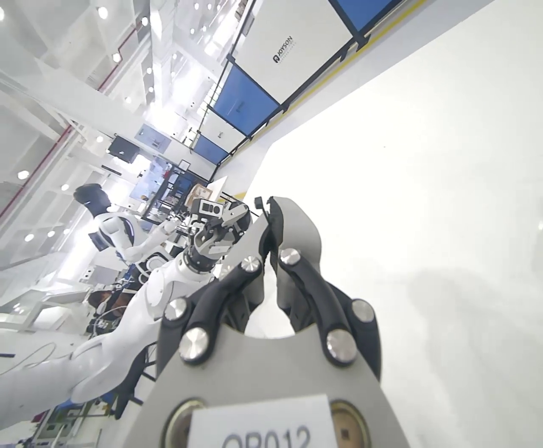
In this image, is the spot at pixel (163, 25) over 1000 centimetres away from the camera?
no
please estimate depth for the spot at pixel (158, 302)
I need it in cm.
36.4 centimetres
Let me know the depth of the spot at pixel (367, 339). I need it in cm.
6.3 centimetres
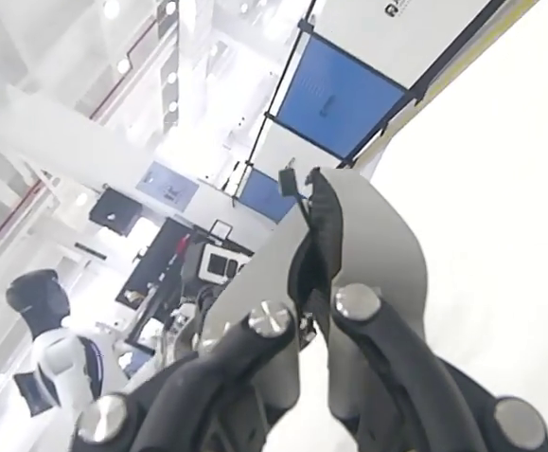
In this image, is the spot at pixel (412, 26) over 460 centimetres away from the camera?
no
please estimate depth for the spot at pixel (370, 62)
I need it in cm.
302.2 centimetres
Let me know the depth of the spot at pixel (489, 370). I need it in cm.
24.1 centimetres
